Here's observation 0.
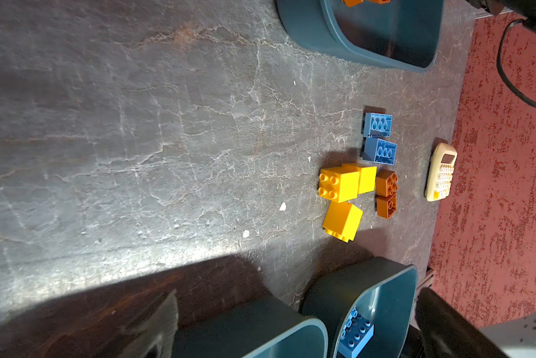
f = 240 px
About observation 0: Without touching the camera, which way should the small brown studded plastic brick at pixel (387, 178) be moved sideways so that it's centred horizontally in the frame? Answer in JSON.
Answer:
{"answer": "left"}
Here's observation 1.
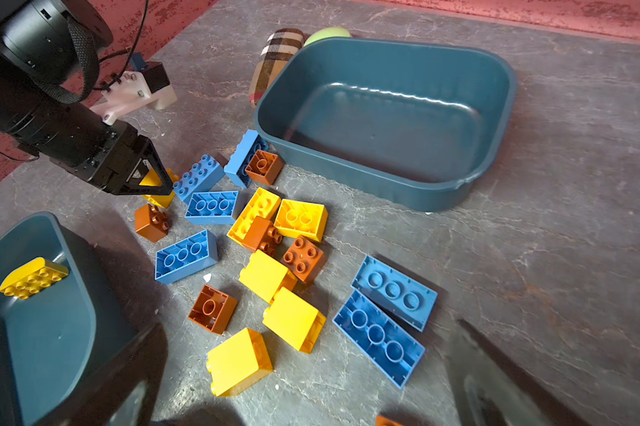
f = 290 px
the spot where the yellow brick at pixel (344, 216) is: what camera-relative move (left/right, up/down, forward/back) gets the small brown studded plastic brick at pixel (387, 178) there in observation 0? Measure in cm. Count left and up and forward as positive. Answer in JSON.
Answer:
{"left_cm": 8.6, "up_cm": -3.9, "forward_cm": -8.7}
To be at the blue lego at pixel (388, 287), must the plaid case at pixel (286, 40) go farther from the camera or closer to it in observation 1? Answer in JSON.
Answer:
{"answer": "closer"}
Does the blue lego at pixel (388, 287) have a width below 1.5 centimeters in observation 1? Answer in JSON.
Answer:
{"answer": false}
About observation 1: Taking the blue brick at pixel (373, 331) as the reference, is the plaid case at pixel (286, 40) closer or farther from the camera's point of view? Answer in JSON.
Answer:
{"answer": "farther"}
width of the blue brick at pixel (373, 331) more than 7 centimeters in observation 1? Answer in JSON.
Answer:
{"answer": false}
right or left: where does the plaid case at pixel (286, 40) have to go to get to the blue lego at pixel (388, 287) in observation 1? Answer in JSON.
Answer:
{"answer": "right"}
